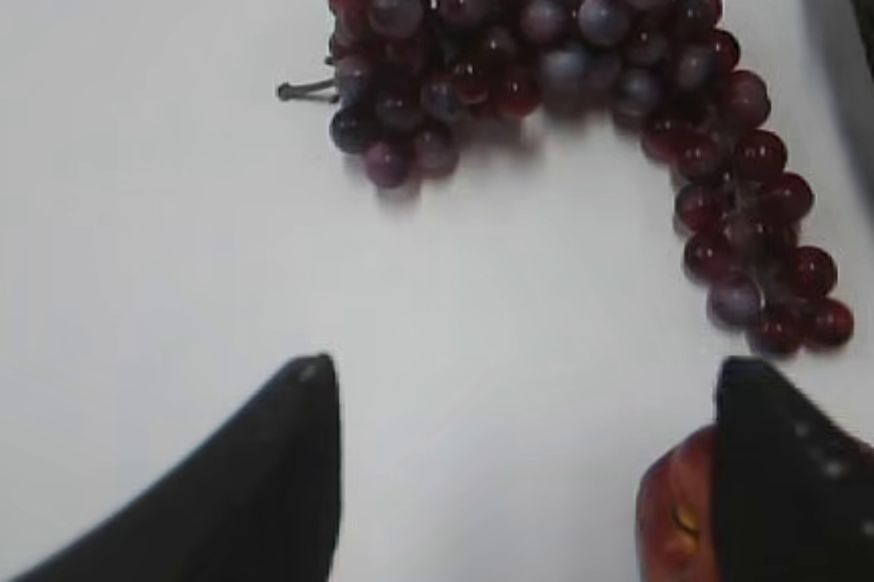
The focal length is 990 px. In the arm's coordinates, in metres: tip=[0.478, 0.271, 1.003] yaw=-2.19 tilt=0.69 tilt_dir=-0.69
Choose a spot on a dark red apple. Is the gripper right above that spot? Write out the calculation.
Dark red apple: pixel (681, 544)
Where the gripper would land: (472, 478)
Error right in the image: about 0.063 m
Error up in the image: about -0.019 m
Image right, in the arm's axes = (cos(yaw), sin(yaw)) = (cos(-2.19), sin(-2.19)) = (-0.580, -0.814)
Image up, in the arm's axes = (-sin(yaw), cos(yaw)) = (0.814, -0.580)
Move = error right * image right + error up * image up = 0.063 * (-0.580, -0.814) + (-0.019) * (0.814, -0.580) = (-0.052, -0.040) m
New position = tip + move = (0.478, 0.271) + (-0.052, -0.040) = (0.426, 0.231) m
Length of the move = sqrt((-0.052)^2 + (-0.040)^2) = 0.066 m
Lined up (within 0.02 m)? 0.066 >= 0.02, so no
